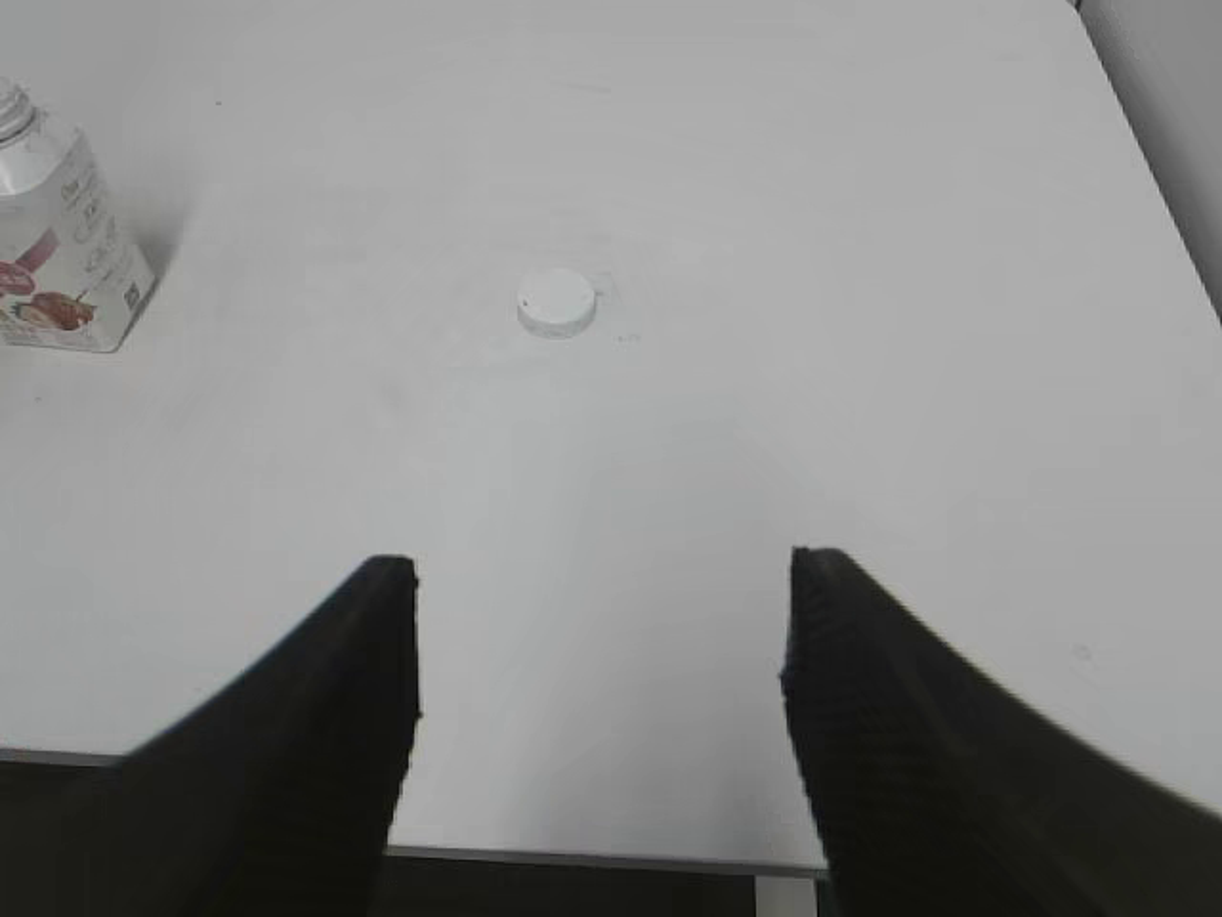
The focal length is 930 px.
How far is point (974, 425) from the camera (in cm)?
43.2
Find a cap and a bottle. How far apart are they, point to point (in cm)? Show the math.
Cap: pixel (558, 304), depth ≈ 45.7 cm
Bottle: pixel (62, 237), depth ≈ 39.5 cm
Gap across the image ≈ 20.4 cm
Depth gap = 45.7 - 39.5 = 6.2 cm
Distance = √(gap across the image² + depth gap²) = √(20.4² + 6.2²) = 21.3 cm
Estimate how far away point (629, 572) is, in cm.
38.1
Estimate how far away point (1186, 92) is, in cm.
56.8
